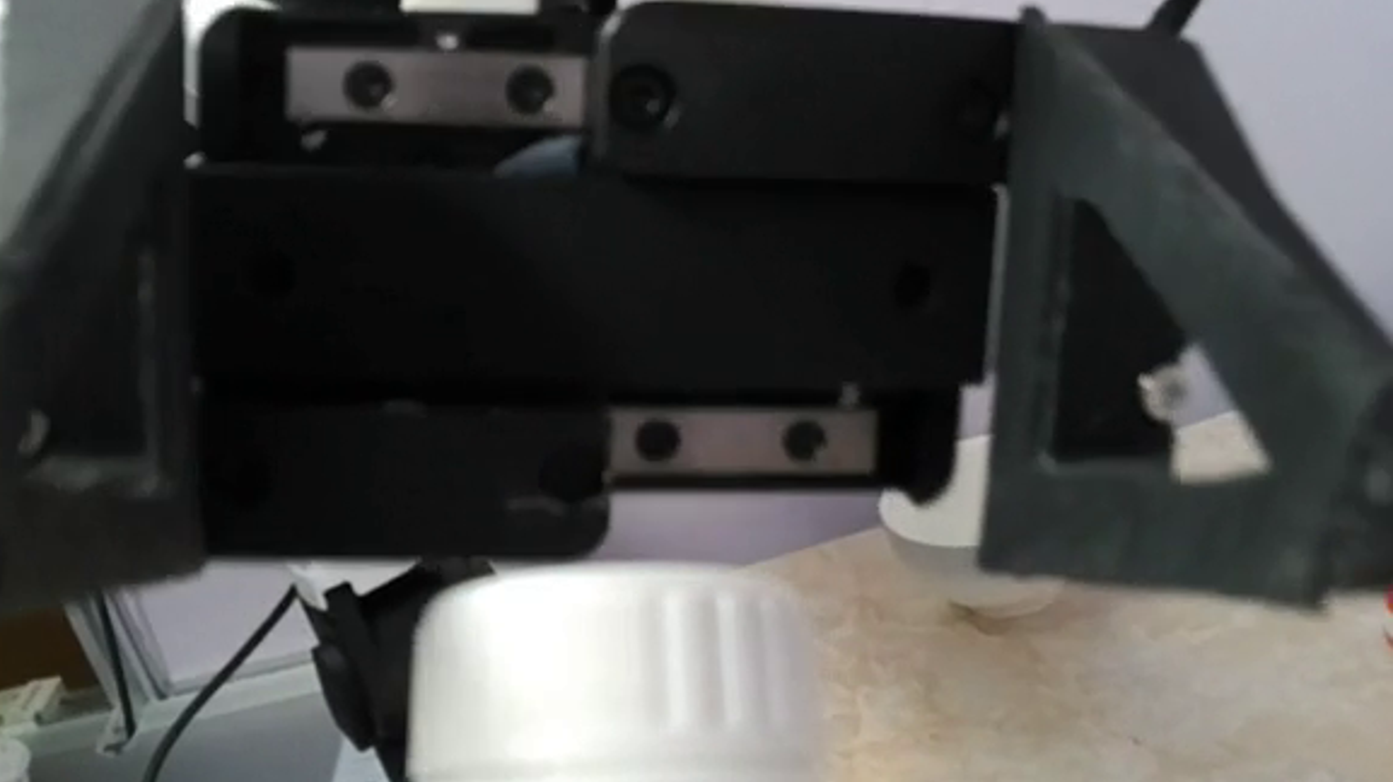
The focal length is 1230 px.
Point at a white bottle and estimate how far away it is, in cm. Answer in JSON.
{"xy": [616, 718], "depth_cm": 7.3}
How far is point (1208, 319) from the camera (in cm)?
9.9
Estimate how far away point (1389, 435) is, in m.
0.077
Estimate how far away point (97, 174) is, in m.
0.096
